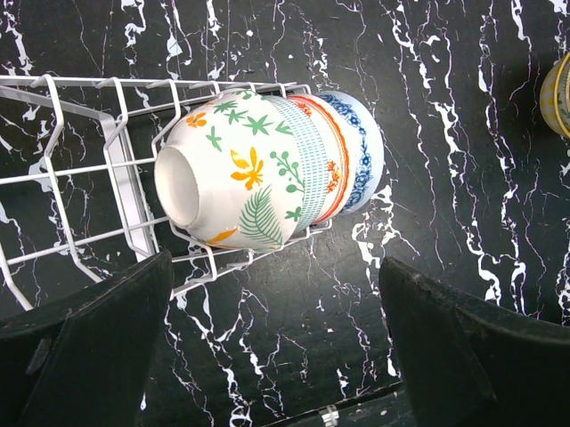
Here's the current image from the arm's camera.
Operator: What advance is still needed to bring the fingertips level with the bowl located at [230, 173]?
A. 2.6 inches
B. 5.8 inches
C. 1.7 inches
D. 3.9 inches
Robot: A
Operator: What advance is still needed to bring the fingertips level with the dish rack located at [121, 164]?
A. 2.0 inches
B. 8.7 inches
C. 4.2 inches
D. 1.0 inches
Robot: C
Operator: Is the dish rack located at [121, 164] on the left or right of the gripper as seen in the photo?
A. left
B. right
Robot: A
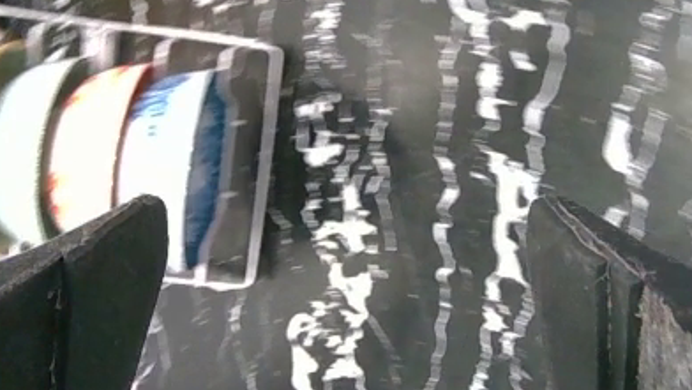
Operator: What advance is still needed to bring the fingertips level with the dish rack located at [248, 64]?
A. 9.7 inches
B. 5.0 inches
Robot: A
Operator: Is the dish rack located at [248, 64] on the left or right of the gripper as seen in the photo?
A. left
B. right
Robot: A
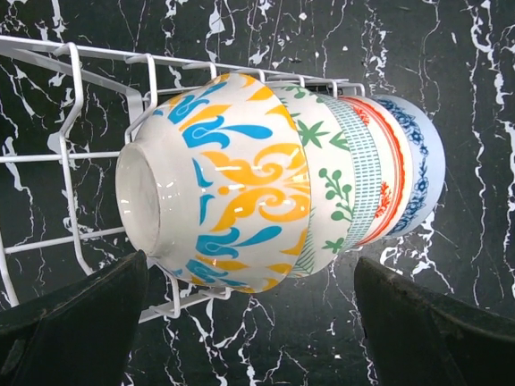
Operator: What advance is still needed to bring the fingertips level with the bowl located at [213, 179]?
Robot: 0.8 inches
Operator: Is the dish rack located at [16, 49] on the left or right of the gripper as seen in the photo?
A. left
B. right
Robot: A
